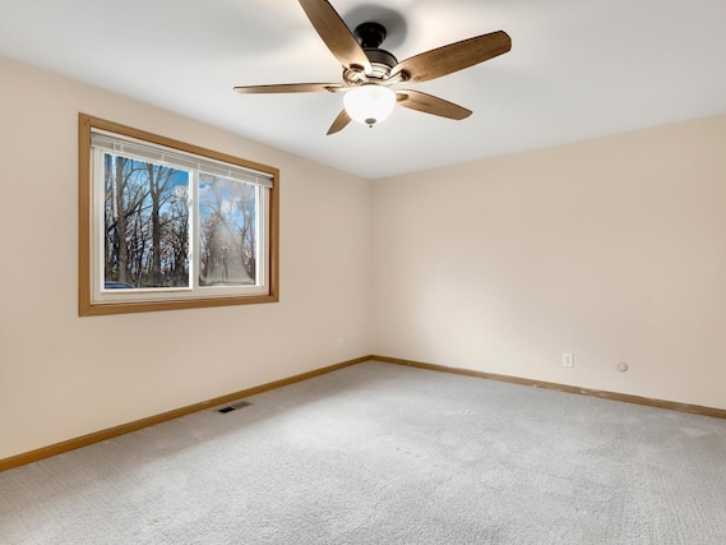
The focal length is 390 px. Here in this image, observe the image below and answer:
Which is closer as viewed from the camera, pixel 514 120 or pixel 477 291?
pixel 514 120

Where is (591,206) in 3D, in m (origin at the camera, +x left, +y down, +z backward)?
(-1.99, -0.58, -3.43)

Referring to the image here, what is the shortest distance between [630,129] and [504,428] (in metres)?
2.58

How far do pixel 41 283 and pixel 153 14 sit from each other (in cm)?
159

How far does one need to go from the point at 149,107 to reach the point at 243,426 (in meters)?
2.30

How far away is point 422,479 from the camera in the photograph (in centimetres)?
202

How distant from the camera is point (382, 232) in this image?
15.7 feet

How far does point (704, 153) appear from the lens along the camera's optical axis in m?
2.97

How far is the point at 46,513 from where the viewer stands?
5.58 ft

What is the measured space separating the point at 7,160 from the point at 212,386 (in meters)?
1.95

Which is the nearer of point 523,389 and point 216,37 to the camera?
point 216,37

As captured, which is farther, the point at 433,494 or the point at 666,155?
the point at 666,155

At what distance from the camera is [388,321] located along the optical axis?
474cm

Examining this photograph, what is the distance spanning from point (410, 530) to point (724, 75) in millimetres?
3014

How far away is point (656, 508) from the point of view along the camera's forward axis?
177 centimetres

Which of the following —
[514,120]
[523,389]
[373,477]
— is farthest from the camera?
[523,389]

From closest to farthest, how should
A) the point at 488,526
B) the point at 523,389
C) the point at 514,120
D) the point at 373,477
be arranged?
the point at 488,526 → the point at 373,477 → the point at 514,120 → the point at 523,389

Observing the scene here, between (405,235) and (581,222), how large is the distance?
1.82m

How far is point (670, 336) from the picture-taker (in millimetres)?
3093

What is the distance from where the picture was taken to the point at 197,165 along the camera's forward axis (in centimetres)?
303

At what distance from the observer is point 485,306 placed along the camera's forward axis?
13.1ft

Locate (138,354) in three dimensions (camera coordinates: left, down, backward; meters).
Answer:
(1.53, 0.55, -2.64)

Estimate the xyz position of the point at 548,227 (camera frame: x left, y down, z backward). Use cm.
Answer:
(-172, -42, -366)
